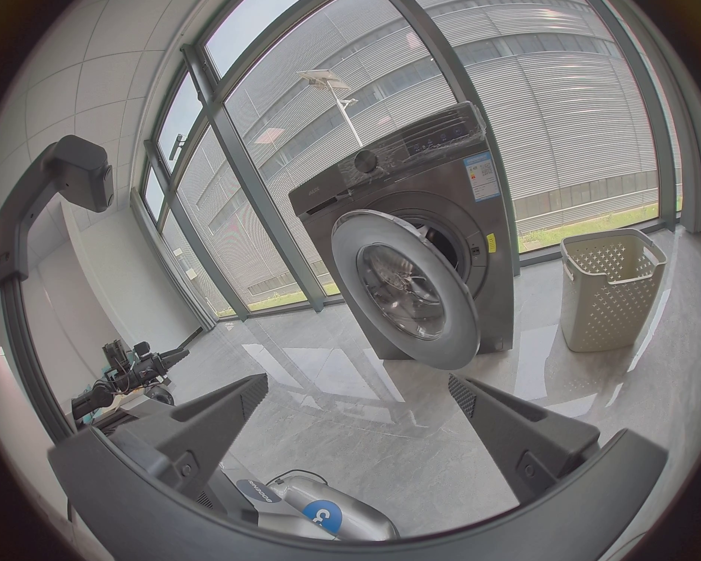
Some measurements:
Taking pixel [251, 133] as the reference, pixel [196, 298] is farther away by 1.7 m.
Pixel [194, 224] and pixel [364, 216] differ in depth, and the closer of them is pixel [364, 216].
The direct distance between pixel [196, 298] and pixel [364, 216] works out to 3.7 m.
